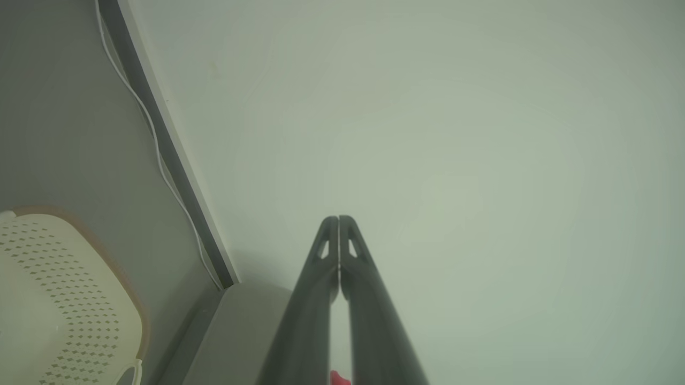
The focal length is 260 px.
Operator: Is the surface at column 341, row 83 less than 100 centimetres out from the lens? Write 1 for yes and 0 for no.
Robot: 1
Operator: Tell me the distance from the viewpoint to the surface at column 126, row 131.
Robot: Roughly 58.5 centimetres.
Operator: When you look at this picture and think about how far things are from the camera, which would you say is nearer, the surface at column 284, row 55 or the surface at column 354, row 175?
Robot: The surface at column 284, row 55.
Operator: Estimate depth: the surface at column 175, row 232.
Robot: Roughly 73.9 centimetres.
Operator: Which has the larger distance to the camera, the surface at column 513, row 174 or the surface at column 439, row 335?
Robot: The surface at column 439, row 335.
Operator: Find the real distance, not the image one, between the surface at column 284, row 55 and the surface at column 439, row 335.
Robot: Roughly 112.3 centimetres.
